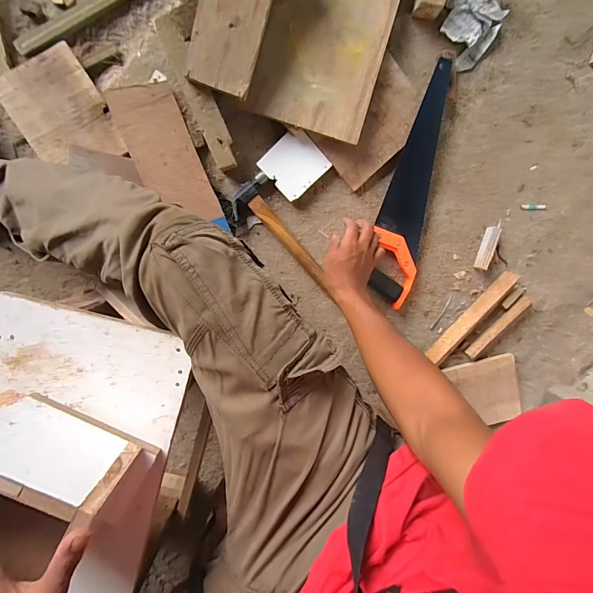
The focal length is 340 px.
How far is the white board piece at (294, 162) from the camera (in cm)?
61.1
